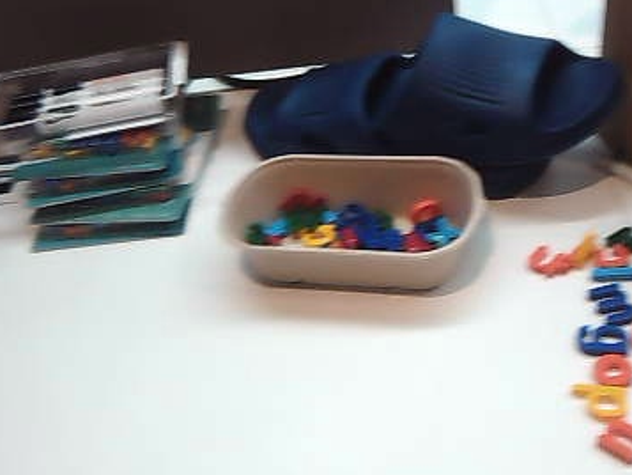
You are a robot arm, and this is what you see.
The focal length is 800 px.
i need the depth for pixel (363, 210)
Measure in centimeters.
Depth: 62.8 cm.
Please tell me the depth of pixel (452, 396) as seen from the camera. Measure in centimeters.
Somewhere near 49.4 cm.
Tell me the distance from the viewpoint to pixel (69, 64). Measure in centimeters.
It's 73.9 cm away.
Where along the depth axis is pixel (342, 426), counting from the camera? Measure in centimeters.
Its depth is about 49.1 cm.
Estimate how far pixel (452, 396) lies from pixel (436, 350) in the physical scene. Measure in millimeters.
Roughly 40 mm in a straight line.
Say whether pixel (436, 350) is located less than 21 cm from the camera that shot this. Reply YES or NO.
NO.
